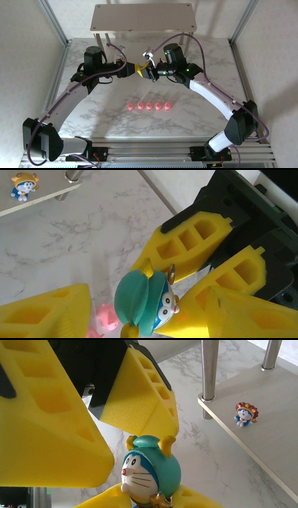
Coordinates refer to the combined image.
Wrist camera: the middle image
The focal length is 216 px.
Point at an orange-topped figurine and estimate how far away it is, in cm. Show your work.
Position in the image: (23, 186)
Edges: (14, 186), (38, 187)
Size in pixels = sqrt((38 - 14)**2 + (187 - 186)**2) = 24 px
Physical size ~ 3.3 cm
Distance from the camera = focal length * physical size / size in pixels = 216 * 3.3 / 24 = 29.7 cm
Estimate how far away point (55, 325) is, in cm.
6.3
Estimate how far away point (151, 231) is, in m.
0.625
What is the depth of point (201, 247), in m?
0.114
